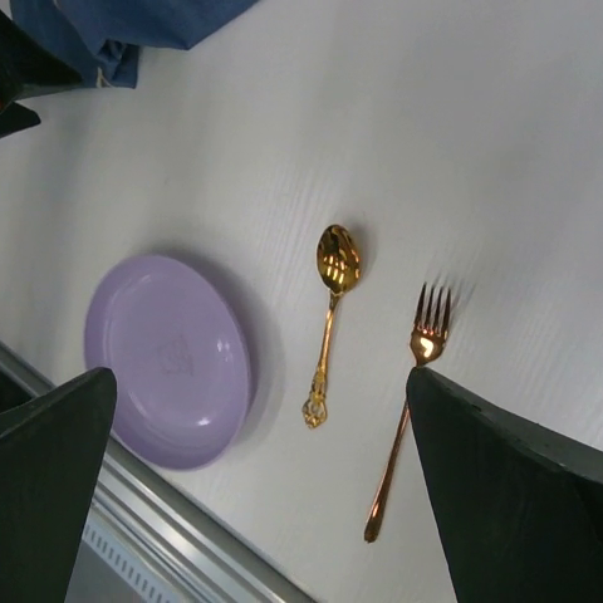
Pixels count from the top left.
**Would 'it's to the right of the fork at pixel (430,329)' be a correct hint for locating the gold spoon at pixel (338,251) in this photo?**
No

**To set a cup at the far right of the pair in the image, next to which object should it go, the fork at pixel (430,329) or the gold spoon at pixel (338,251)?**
The fork

